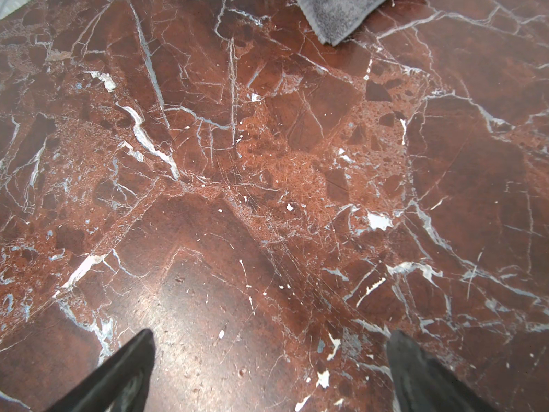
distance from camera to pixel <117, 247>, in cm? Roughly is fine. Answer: 21 cm.
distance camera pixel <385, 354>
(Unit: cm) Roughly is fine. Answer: 17 cm.
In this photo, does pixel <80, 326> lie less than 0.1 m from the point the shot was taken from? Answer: No.
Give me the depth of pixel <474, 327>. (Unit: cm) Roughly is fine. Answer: 18 cm.
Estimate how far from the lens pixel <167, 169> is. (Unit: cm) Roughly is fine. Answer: 23 cm.
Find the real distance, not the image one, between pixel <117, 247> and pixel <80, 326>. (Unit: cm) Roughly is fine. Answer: 7 cm.
